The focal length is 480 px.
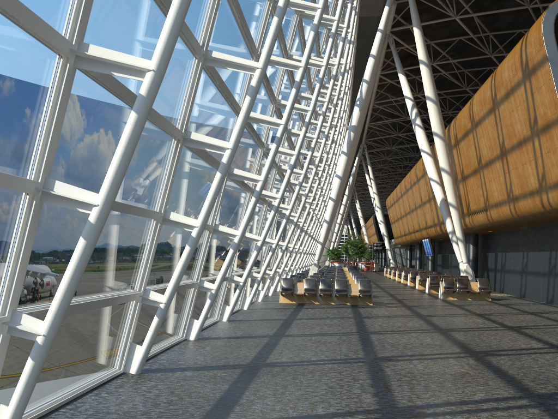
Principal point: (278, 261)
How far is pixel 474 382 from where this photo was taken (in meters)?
6.40

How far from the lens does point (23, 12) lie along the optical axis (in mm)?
3203

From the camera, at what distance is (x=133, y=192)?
18.6ft

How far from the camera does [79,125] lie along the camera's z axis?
428 centimetres

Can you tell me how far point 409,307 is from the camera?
1607 centimetres

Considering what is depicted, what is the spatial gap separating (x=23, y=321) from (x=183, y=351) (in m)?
4.40

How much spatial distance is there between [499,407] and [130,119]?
479 centimetres

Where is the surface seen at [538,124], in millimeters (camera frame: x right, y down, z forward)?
(7410, -3915, 13740)

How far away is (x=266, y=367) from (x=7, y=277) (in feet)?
13.2

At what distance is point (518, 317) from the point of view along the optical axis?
45.2 feet

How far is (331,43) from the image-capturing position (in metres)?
11.6

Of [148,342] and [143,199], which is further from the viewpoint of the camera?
[148,342]

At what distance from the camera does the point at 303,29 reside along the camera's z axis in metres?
13.0

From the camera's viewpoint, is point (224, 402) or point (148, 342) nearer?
point (224, 402)

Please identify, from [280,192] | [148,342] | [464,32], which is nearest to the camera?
[148,342]

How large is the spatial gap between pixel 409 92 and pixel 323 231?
31.8ft

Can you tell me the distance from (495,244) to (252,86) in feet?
70.9

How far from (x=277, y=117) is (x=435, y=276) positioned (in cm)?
1313

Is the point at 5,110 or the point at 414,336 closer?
the point at 5,110

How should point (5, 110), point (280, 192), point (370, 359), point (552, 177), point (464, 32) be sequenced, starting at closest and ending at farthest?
point (5, 110) → point (370, 359) → point (280, 192) → point (552, 177) → point (464, 32)

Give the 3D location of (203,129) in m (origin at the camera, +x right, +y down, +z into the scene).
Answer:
(-1.17, -2.05, 7.44)

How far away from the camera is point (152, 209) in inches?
250

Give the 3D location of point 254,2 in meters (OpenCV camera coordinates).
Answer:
(-0.42, -4.42, 8.20)
